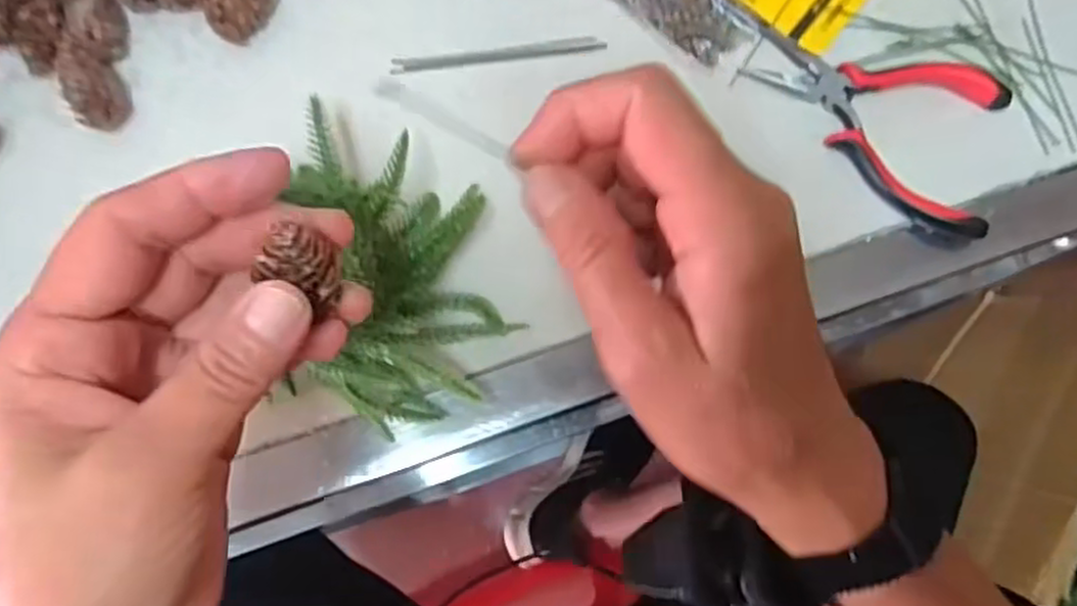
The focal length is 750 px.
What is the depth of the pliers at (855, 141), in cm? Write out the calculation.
Opposite edges: (762, 40), (1008, 87)
Actual span parallel to the image plane ≈ 12.4 cm
Apparent span = sqrt((1008 - 762)^2 + (87 - 40)^2) = 250 px
Distance from the camera = focal length * actual span / apparent span = 750 * 12.4 / 250 = 37.2 cm
